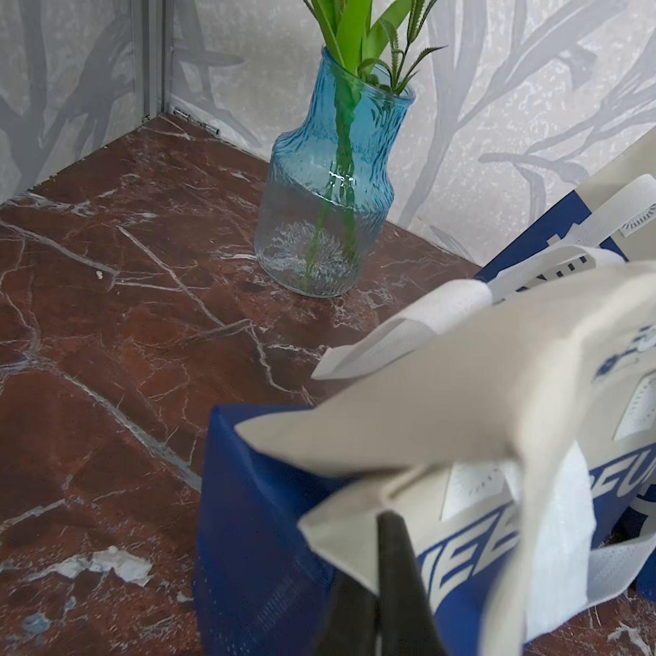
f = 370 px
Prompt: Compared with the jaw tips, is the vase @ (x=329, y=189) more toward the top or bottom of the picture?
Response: top

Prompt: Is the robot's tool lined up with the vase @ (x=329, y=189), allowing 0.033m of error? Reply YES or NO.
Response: NO

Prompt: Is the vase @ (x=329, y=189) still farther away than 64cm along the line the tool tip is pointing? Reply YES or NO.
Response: NO

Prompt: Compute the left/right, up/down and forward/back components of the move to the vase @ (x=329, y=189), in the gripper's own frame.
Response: left by 0.044m, up by 0.042m, forward by 0.279m

